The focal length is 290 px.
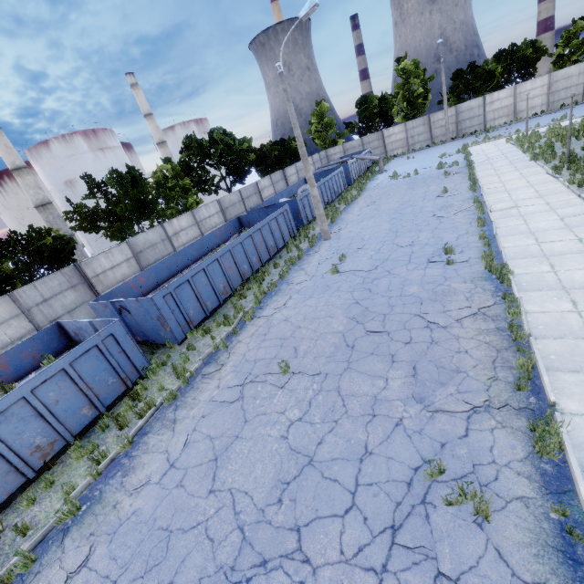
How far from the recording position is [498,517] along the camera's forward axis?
403 cm

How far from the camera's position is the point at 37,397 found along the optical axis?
24.7 ft

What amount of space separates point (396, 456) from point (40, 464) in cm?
875

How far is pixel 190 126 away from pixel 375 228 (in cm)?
6041

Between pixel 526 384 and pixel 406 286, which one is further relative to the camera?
pixel 406 286

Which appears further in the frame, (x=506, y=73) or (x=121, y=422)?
(x=506, y=73)

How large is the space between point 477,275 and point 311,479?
7.88 meters

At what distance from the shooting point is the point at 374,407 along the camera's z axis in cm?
621

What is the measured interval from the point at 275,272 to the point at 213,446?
389 inches

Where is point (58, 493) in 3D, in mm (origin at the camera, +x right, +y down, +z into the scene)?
(-5508, 4753, 6898)

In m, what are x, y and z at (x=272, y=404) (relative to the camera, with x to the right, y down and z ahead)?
(-0.48, 2.78, 7.21)

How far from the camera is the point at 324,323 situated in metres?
9.64

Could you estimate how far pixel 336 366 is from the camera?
7.68 meters

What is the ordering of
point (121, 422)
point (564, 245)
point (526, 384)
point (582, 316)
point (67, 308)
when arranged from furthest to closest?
point (67, 308), point (564, 245), point (121, 422), point (582, 316), point (526, 384)

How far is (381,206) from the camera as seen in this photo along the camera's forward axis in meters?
20.1

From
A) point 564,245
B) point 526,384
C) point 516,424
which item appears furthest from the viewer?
point 564,245

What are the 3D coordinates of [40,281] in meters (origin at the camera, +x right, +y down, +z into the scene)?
(-11.52, -0.48, 13.38)

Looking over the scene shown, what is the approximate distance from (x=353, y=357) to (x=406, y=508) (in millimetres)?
3697

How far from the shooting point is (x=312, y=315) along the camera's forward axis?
10344 millimetres

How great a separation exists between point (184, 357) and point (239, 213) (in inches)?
714

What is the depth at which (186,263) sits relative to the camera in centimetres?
1712

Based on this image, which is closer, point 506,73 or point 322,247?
point 322,247

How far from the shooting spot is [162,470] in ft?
21.4
